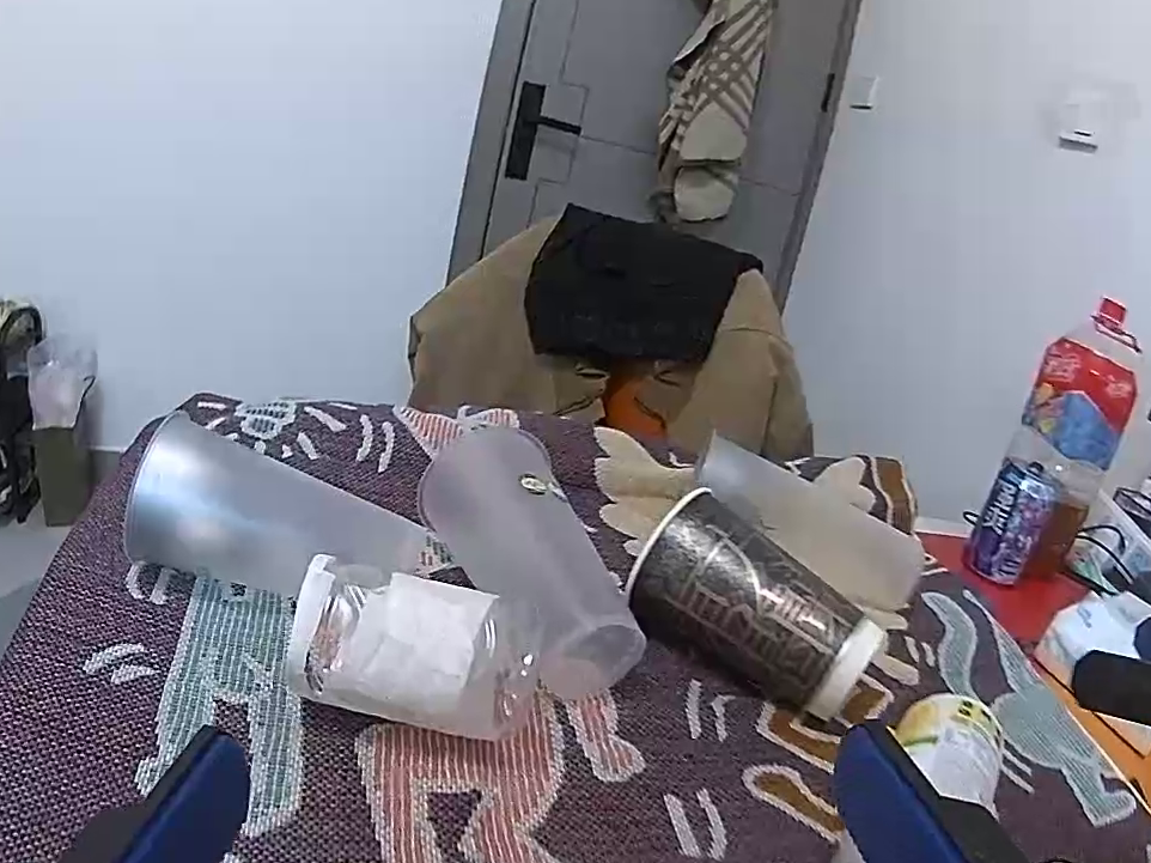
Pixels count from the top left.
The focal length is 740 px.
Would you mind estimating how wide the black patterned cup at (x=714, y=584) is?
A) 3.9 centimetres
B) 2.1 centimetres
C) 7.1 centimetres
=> C)
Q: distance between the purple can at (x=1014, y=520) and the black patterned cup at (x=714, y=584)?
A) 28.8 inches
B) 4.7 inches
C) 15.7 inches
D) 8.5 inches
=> C)
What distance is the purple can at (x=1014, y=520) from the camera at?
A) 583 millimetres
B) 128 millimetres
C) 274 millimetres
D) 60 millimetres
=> A)
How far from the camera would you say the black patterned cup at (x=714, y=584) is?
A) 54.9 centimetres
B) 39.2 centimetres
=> B)
